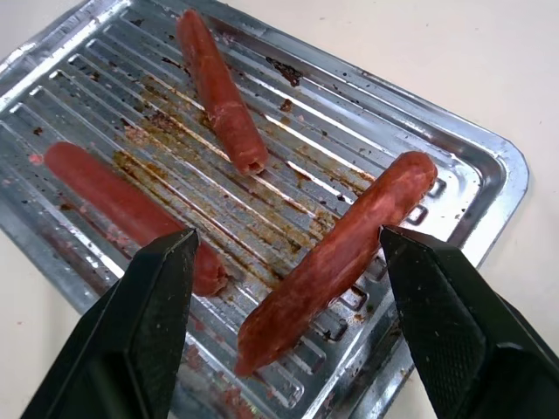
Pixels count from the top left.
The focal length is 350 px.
- camera depth of the spot at (547, 155): 13.0 cm.
- which farther the sausage located at (341, 253) vs the spot at (90, 193): The spot at (90, 193).
- the tray located at (489, 165) vs the spot at (452, 346) farther: The tray located at (489, 165).
- range offset the spot at (259, 68) behind the spot at (243, 142): 3.0 cm.
- distance from camera to the spot at (279, 332): 11.4 cm.
